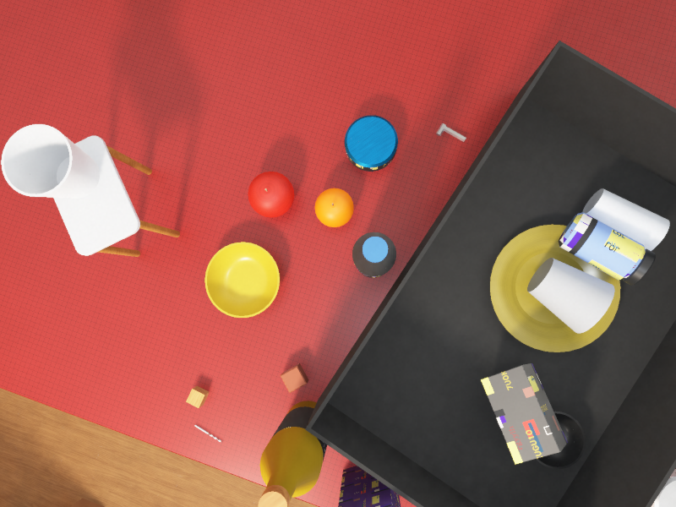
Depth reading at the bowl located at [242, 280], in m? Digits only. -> 0.826
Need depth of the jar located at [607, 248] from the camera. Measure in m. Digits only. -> 0.716
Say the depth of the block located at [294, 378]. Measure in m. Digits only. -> 0.784
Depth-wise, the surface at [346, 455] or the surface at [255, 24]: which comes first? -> surface at [346, 455]
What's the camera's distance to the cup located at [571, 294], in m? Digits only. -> 0.713
